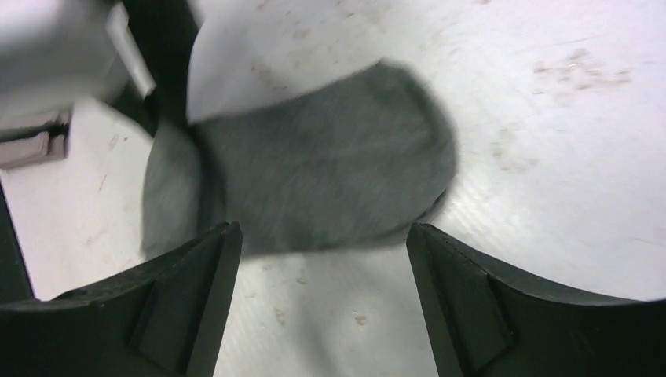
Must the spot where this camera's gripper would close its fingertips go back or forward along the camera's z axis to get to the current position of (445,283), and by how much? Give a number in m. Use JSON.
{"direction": "back", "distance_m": 0.044}

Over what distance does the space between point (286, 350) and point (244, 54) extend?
0.181m

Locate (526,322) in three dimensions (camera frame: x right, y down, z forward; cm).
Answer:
(3.7, 2.5, 6.3)

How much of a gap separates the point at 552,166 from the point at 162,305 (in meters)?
0.167

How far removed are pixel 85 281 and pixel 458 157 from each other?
249 mm

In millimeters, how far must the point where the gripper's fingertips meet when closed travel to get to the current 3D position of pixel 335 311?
52

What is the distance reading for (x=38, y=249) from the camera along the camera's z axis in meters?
0.246

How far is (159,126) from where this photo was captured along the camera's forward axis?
0.588 feet

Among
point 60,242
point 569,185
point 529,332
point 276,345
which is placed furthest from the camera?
point 60,242

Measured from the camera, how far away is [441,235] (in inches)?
4.80

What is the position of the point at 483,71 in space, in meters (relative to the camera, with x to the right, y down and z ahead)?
(0.078, -0.060, 0.174)

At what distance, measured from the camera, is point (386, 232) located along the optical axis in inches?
6.82

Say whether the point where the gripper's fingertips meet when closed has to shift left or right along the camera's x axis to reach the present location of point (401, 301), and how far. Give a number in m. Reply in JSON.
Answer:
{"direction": "right", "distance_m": 0.038}

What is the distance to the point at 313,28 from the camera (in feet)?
0.686

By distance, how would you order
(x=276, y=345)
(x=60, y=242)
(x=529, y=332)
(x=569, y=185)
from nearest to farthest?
(x=529, y=332) < (x=569, y=185) < (x=276, y=345) < (x=60, y=242)

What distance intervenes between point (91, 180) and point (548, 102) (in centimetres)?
29.0

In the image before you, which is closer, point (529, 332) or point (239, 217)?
point (529, 332)

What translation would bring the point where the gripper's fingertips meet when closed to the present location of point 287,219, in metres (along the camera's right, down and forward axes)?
(-0.021, -0.001, 0.042)

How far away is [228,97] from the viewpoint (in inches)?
8.62

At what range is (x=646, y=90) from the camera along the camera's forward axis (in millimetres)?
151

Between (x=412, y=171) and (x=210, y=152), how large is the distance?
12.3 centimetres

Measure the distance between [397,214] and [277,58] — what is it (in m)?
0.123

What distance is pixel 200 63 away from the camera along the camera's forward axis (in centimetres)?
23.2

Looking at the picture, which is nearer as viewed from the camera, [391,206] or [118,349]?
[118,349]

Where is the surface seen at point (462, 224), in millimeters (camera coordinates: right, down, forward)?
(64, 17, 164)

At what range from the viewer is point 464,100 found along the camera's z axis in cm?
17.4

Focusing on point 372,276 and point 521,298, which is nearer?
point 521,298
